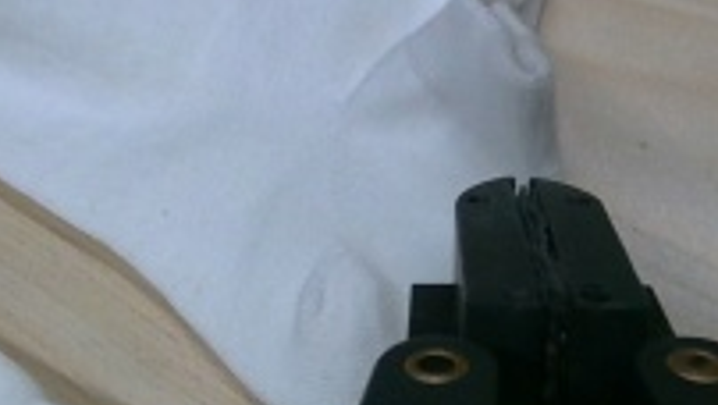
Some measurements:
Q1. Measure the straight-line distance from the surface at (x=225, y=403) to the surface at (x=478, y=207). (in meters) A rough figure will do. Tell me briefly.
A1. Roughly 0.06 metres in a straight line.

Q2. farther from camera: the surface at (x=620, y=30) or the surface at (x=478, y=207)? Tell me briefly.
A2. Probably the surface at (x=620, y=30).

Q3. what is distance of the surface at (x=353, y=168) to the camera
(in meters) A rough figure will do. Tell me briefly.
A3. Roughly 0.11 metres from the viewpoint.

